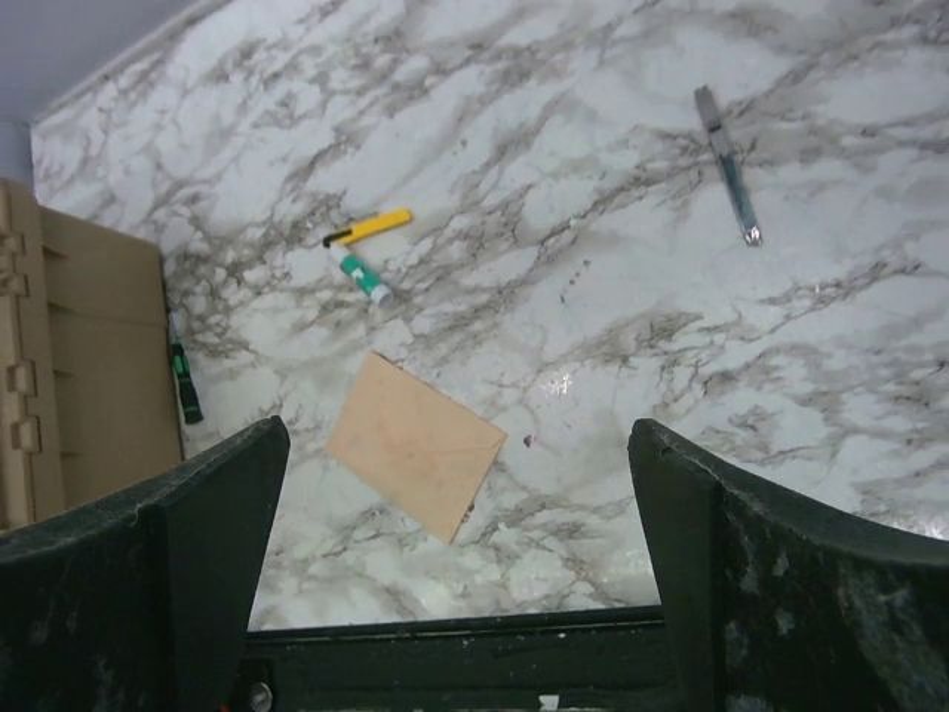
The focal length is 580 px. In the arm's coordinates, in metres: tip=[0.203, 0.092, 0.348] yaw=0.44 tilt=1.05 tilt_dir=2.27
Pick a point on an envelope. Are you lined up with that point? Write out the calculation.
Envelope: at (420, 448)
Spot straight below the gripper: (654, 433)
Gap right in the image ≈ -0.206 m
Gap up in the image ≈ -0.010 m
Image right, in the arm's axes = (cos(yaw), sin(yaw)) = (cos(0.44), sin(0.44)) = (0.905, 0.426)
Image up, in the arm's axes = (-sin(yaw), cos(yaw)) = (-0.426, 0.905)
Move = gap right * image right + gap up * image up = -0.206 * (0.905, 0.426) + (-0.010) * (-0.426, 0.905) = (-0.182, -0.097) m
Goal = tip + move = (0.203, 0.092) + (-0.182, -0.097) = (0.021, -0.005) m
Distance to move = sqrt((-0.182)^2 + (-0.097)^2) = 0.206 m
Lined up (within 0.02 m)? 0.206 >= 0.02, so no
